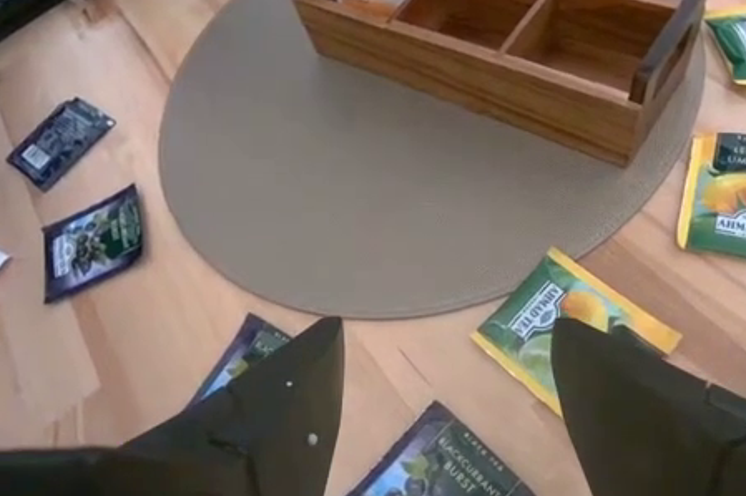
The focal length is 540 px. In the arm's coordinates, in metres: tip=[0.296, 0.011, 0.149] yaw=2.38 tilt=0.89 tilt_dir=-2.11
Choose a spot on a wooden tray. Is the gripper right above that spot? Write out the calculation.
Wooden tray: at (554, 52)
Spot straight below the gripper: (518, 454)
Offset right in the picture ~ 0.045 m
Offset up in the picture ~ 0.241 m
Picture right, in the arm's axes = (cos(yaw), sin(yaw)) = (cos(2.38), sin(2.38)) = (-0.724, 0.690)
Picture up, in the arm's axes = (-sin(yaw), cos(yaw)) = (-0.690, -0.724)
Move = offset right * picture right + offset up * picture up = 0.045 * (-0.724, 0.690) + 0.241 * (-0.690, -0.724) = (-0.199, -0.143) m
Target = tip + move = (0.296, 0.011) + (-0.199, -0.143) = (0.097, -0.132) m
Distance to move = sqrt((-0.199)**2 + (-0.143)**2) = 0.245 m
Lined up (within 0.02 m)? 0.245 >= 0.02, so no
